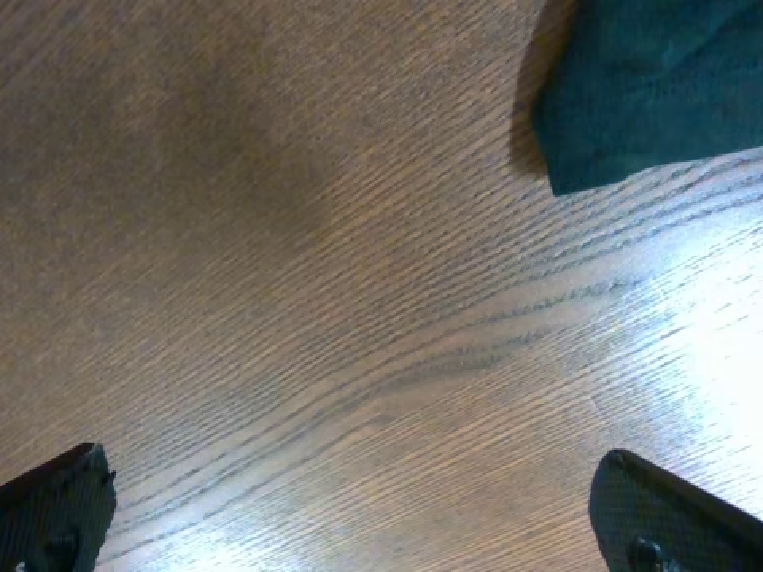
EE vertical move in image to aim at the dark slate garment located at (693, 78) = Up
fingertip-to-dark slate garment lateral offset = 4 inches to the right
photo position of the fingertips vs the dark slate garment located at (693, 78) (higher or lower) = Lower
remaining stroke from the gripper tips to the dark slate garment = 3 inches
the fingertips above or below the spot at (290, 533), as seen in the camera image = Above
